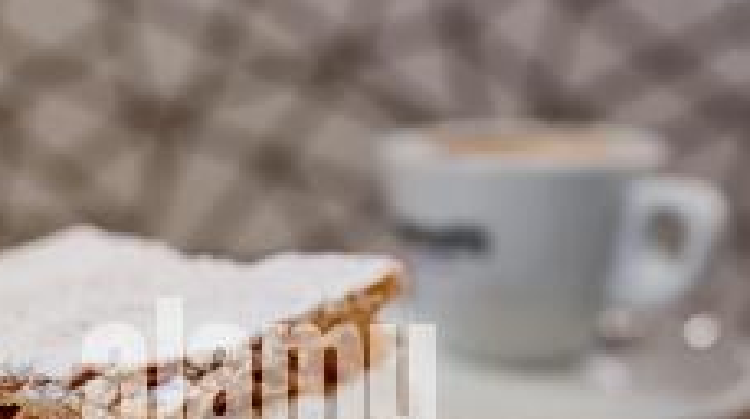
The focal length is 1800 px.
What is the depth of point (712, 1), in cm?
63.3
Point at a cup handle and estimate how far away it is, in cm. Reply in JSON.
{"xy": [666, 240], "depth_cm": 50.7}
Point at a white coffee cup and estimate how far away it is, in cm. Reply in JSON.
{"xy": [545, 230], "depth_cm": 47.5}
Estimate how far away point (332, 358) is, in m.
0.332
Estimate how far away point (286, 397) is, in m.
0.324
